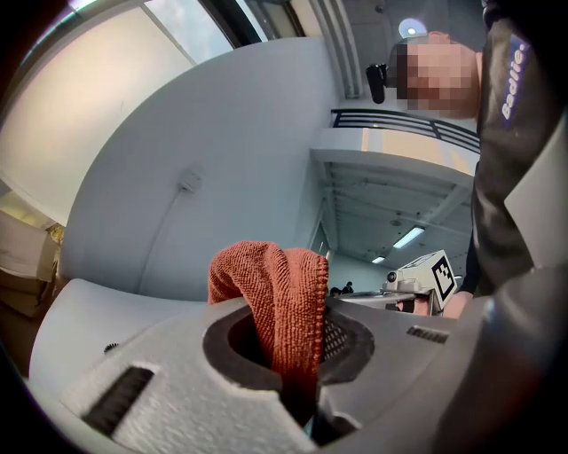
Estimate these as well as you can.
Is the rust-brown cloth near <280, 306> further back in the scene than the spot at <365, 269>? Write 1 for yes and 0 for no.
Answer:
0
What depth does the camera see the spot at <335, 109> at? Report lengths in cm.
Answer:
177.8 centimeters
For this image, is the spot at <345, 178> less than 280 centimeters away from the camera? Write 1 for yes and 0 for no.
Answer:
1
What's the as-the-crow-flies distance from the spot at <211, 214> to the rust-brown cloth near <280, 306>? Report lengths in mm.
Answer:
698 millimeters
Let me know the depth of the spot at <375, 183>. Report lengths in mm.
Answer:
1713 millimeters
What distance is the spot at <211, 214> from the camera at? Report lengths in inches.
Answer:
25.5 inches
